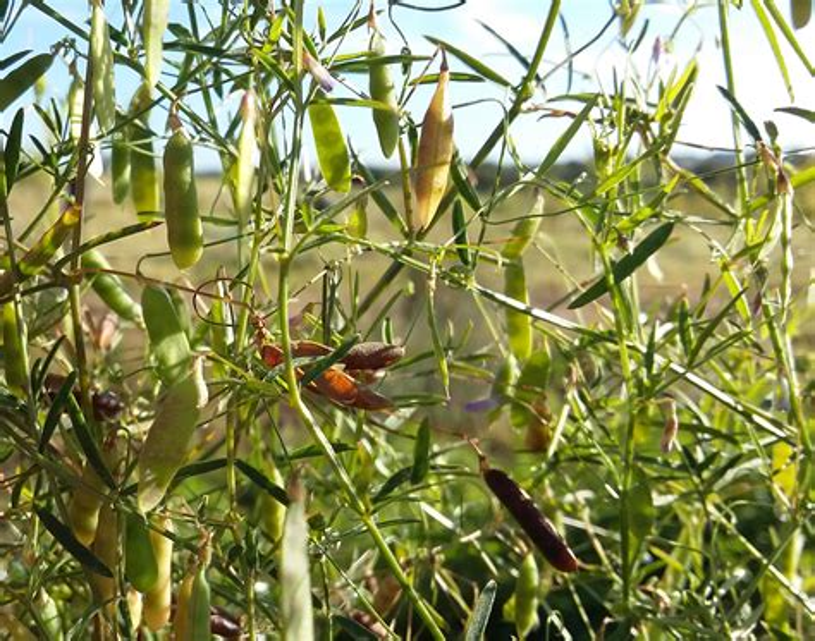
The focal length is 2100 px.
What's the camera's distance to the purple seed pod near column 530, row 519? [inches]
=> 15 inches
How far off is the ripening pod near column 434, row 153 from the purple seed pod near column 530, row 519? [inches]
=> 3 inches
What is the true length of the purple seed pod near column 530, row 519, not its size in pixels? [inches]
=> 1 inch
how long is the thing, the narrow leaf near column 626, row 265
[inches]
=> 1 inch
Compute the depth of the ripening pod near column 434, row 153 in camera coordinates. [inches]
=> 14 inches
